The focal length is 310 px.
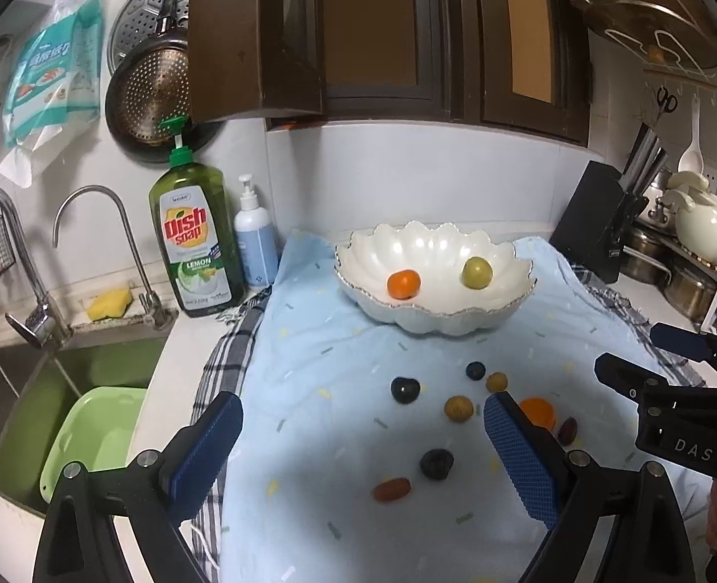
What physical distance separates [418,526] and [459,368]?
185mm

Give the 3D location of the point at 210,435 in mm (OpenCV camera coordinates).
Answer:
(-45, 43, 79)

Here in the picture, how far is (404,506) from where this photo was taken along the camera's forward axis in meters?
0.20

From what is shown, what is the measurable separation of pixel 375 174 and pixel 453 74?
313 mm

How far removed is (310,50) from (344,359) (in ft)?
1.43

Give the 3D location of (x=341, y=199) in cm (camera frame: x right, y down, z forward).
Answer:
(-3.0, -15.8, 51.5)

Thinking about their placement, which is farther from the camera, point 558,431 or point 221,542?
point 558,431

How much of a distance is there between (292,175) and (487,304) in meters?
0.36

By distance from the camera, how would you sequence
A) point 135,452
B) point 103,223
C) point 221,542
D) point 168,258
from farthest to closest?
point 103,223 → point 168,258 → point 135,452 → point 221,542

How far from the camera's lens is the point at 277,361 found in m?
0.34

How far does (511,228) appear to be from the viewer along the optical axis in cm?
59.9

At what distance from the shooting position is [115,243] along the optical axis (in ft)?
1.49

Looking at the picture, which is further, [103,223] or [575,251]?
[575,251]

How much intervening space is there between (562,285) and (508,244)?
0.479ft

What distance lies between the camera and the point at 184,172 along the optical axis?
0.35 m

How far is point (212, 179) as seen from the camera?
1.207 ft

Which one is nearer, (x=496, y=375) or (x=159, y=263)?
(x=496, y=375)

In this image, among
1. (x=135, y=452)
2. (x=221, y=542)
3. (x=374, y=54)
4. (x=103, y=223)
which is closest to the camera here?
(x=221, y=542)

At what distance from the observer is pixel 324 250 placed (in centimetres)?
53.0

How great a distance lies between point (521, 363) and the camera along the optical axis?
323 mm

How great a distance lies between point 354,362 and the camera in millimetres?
342

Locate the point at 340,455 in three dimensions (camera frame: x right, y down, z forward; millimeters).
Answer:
(-16, 141, 241)

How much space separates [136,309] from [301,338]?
0.35 metres
